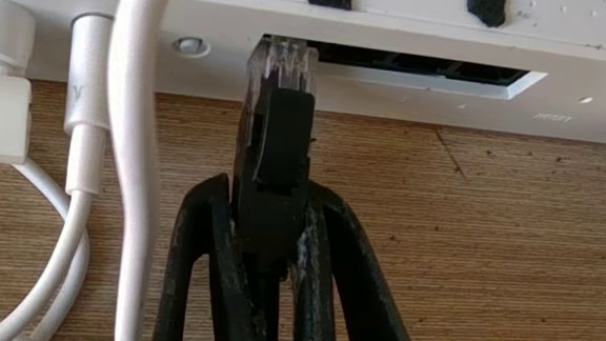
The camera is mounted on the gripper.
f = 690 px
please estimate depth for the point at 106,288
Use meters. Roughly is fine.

0.15 m

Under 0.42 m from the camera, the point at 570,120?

yes

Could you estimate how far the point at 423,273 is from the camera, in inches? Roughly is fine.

7 in

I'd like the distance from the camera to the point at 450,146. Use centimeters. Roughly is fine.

19 cm

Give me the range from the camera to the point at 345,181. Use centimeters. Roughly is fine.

18 cm

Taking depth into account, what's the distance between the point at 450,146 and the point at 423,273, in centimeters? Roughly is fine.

4 cm

